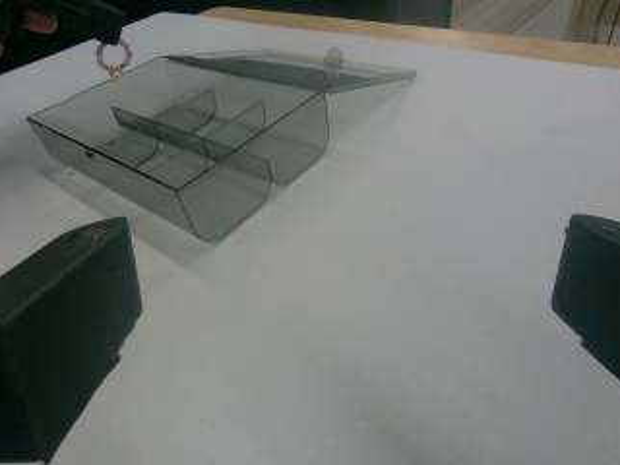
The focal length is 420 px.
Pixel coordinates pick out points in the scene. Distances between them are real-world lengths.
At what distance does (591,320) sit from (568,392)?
9.8cm

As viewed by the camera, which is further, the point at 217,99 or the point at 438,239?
the point at 217,99

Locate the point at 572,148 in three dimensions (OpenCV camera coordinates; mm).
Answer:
(165, -53, 260)

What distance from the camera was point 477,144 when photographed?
0.28 metres

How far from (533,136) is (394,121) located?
96mm

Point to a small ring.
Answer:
(113, 55)

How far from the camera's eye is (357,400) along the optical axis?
6.43 inches

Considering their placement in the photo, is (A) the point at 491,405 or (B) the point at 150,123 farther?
(B) the point at 150,123

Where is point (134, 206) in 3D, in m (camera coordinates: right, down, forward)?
(-0.117, -0.017, 0.282)

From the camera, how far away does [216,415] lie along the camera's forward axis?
0.550 ft

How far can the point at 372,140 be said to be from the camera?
0.989 feet

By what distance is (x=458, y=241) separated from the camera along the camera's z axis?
0.22 meters

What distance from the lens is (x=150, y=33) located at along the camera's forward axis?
0.58 meters

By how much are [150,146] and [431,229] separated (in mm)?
227

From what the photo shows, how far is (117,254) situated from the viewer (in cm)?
8.0

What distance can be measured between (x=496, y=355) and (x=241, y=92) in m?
0.26

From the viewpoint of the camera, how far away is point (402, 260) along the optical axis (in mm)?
213

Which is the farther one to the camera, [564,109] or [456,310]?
[564,109]
